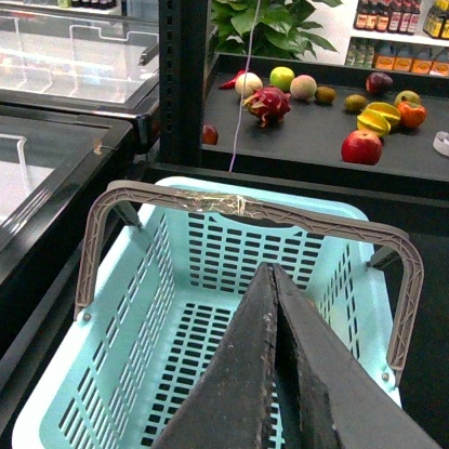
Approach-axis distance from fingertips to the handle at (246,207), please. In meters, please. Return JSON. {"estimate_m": 0.224}
